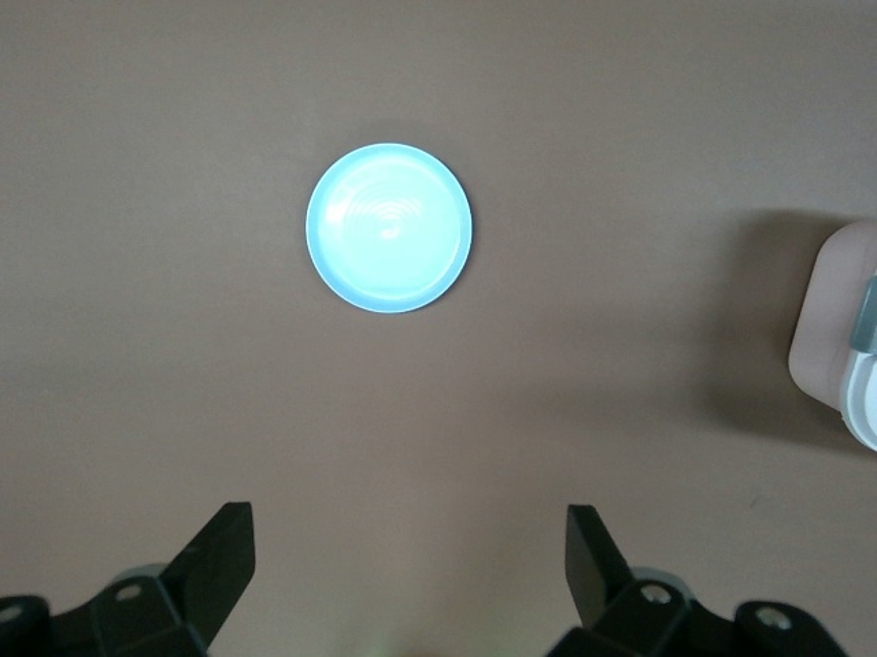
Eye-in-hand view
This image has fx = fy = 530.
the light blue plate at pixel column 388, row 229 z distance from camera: 594 millimeters
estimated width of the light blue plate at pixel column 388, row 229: 183 millimeters
